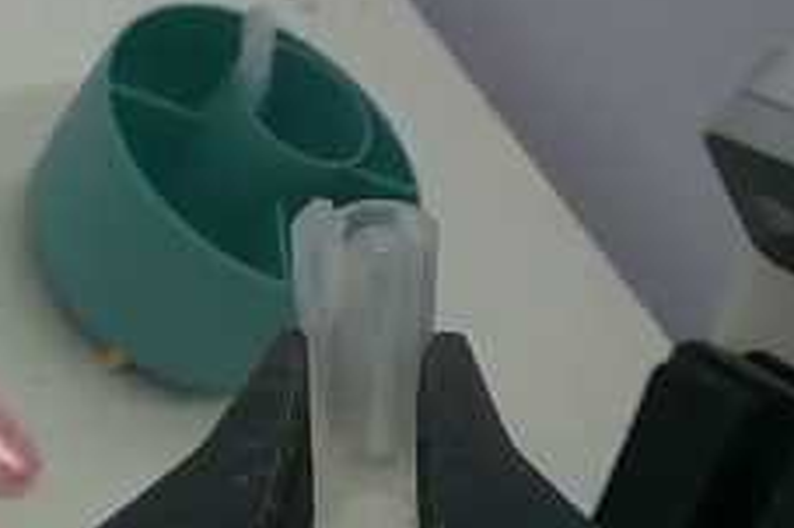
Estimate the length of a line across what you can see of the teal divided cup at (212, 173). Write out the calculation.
Physical span ≈ 14.7 cm
Endpoints: (70, 319), (327, 57)
Apparent span = √((327 − 70)² + (319 − 57)²) = 367 px
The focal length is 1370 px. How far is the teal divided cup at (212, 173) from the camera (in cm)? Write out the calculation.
Depth = focal length × physical span / apparent span = 1370 × 14.7 / 367 = 54.9 cm
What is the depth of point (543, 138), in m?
0.902
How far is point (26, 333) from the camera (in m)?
0.541
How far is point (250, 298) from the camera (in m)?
0.509
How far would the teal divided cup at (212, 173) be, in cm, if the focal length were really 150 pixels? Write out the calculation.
Depth = focal length × physical span / apparent span = 150 × 14.7 / 367 = 6.0 cm
